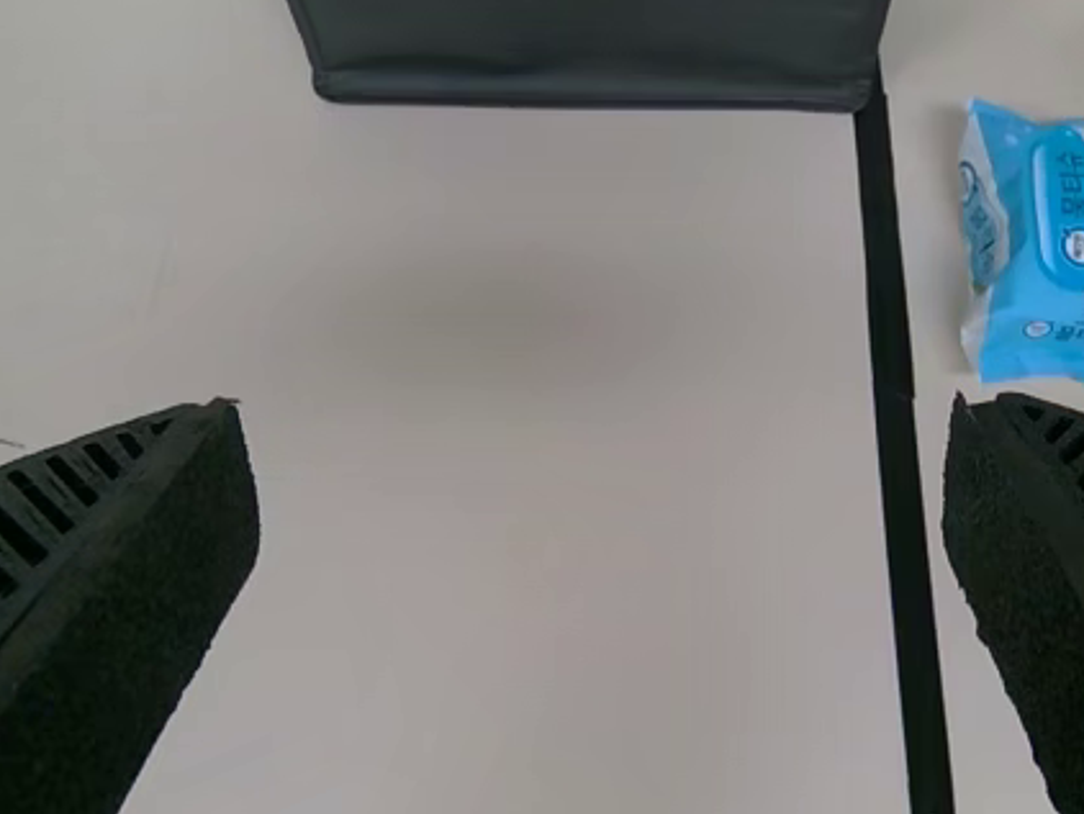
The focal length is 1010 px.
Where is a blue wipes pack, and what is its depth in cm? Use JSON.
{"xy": [1067, 291], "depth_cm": 43.8}
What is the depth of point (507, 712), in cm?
41.1
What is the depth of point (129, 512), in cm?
8.9
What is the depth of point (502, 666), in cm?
41.9
